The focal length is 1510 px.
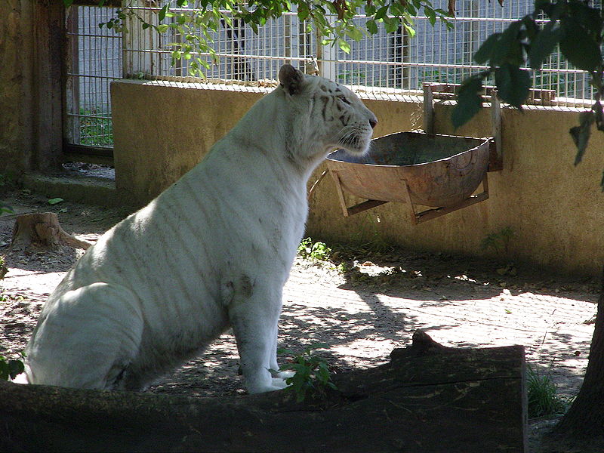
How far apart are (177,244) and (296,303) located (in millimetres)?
5838

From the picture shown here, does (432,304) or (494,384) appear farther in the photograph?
(432,304)

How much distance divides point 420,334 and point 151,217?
2.27 metres

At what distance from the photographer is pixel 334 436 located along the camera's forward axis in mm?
5184

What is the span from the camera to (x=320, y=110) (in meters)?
7.89

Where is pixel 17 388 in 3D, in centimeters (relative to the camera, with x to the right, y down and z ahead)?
(-98, 56, 520)

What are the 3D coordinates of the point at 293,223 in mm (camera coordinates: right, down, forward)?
(-44, -17, 7703)

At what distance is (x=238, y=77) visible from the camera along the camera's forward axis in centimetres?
1853

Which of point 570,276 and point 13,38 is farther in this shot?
point 13,38

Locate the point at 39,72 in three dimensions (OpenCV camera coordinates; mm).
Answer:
(-3697, -2176, 21250)

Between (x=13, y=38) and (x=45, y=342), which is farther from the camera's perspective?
(x=13, y=38)

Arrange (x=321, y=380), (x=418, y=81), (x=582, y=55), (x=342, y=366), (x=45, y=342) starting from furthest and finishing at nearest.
(x=418, y=81)
(x=342, y=366)
(x=45, y=342)
(x=321, y=380)
(x=582, y=55)

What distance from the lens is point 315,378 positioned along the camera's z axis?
17.9 feet

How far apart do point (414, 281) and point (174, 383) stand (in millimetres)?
5684

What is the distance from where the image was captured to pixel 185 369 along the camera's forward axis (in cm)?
980

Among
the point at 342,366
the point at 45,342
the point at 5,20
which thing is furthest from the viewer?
the point at 5,20

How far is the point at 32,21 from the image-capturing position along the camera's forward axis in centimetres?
2094

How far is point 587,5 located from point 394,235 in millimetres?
13104

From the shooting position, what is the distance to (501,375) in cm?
537

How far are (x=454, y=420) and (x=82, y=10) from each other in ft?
58.8

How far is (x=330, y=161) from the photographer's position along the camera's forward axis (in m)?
13.9

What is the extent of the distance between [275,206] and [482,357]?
229cm

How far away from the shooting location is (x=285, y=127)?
25.6 ft
